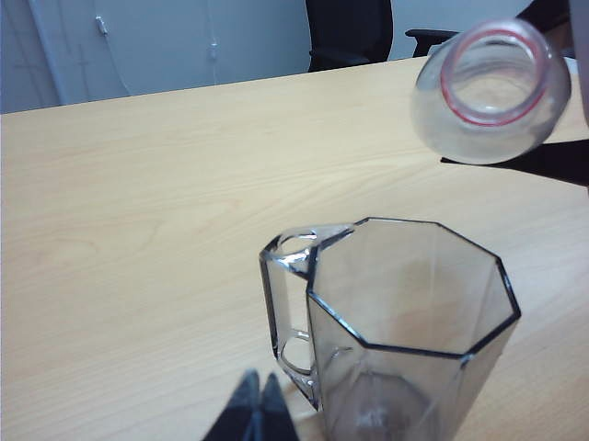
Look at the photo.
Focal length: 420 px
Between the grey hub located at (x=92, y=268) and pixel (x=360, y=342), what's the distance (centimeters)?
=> no grey hub in view
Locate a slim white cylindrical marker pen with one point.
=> not in view
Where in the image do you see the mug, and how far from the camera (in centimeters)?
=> (x=406, y=312), 22.0 cm
